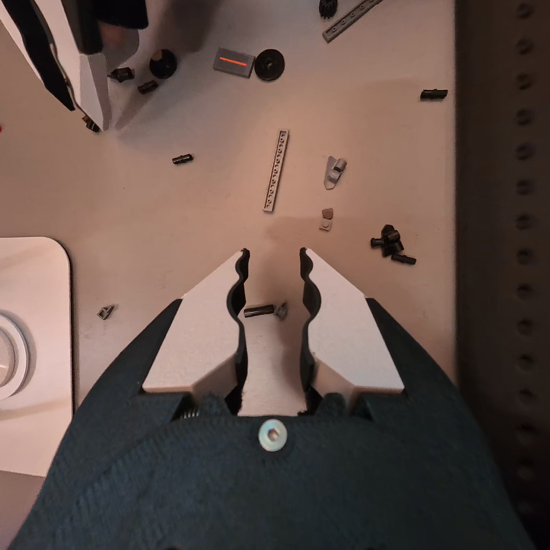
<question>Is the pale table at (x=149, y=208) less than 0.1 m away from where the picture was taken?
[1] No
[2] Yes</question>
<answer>1</answer>
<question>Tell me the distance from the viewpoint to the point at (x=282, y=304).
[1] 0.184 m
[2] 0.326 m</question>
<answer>1</answer>
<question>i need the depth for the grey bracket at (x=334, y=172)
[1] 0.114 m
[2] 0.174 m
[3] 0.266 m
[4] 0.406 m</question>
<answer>2</answer>
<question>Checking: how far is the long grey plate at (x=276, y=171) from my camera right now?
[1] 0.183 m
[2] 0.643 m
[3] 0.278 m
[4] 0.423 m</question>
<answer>1</answer>
